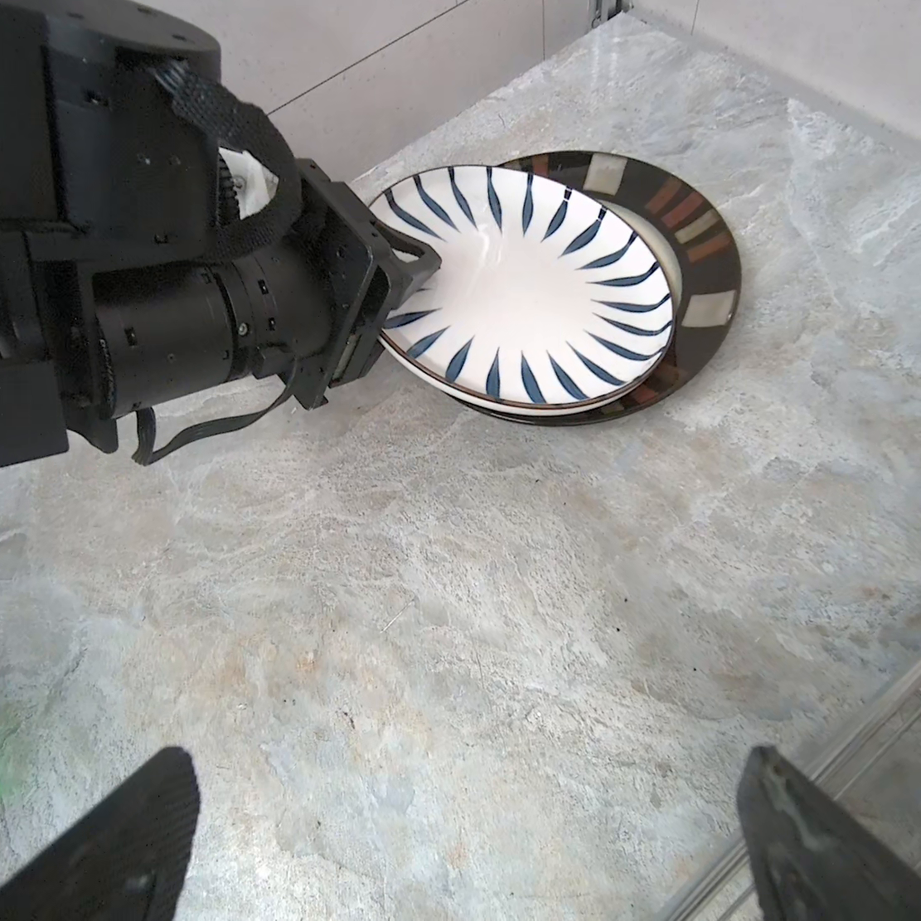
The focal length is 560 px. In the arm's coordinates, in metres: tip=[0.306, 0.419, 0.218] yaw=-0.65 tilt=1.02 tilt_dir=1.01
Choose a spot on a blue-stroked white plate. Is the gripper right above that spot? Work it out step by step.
Blue-stroked white plate: at (540, 322)
Where the gripper would land: (511, 812)
Offset right in the image ≈ 0.035 m
Offset up in the image ≈ 0.243 m
Image right, in the arm's axes = (cos(yaw), sin(yaw)) = (cos(-0.65), sin(-0.65)) = (0.796, -0.605)
Image up, in the arm's axes = (-sin(yaw), cos(yaw)) = (0.605, 0.796)
Move = offset right × image right + offset up × image up = 0.035 × (0.796, -0.605) + 0.243 × (0.605, 0.796) = (0.175, 0.172) m
Goal = tip + move = (0.306, 0.419) + (0.175, 0.172) = (0.481, 0.591) m
Length of the move = √(0.175² + 0.172²) = 0.245 m
Lined up (within 0.02 m)? 0.245 ≥ 0.02, so no
